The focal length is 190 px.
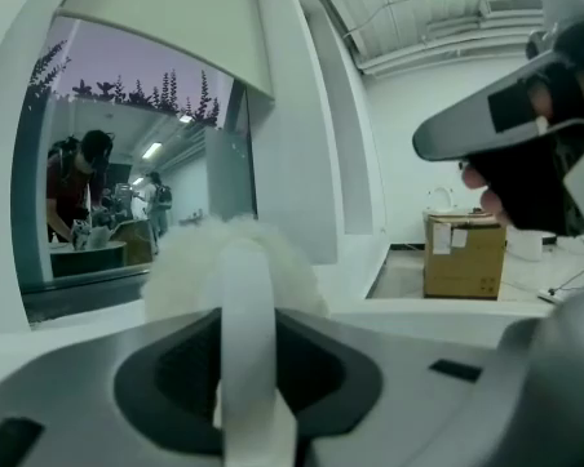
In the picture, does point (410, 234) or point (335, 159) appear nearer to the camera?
point (335, 159)

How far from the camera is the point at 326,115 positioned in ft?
2.200

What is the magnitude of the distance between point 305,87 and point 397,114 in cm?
243.8

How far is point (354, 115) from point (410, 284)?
55.58 inches

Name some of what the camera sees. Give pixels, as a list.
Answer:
- flat white handle [250,374]

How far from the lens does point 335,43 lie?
50.28 inches

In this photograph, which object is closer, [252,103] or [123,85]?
[123,85]

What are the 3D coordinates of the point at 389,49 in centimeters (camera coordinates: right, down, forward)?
(163.8, -265.2, 214.1)

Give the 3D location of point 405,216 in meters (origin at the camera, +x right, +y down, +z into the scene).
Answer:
(1.481, -0.198, 2.476)

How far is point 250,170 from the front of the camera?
2.777ft

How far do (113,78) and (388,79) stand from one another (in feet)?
10.850

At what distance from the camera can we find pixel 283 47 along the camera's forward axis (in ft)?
2.132

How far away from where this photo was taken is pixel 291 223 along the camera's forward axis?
2.583 ft

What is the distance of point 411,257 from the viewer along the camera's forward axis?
221.6cm

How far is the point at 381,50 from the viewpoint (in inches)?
85.50

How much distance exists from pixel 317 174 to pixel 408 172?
7.521 ft

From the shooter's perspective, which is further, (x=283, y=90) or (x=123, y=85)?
(x=283, y=90)

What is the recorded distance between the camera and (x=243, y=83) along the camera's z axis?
576 mm
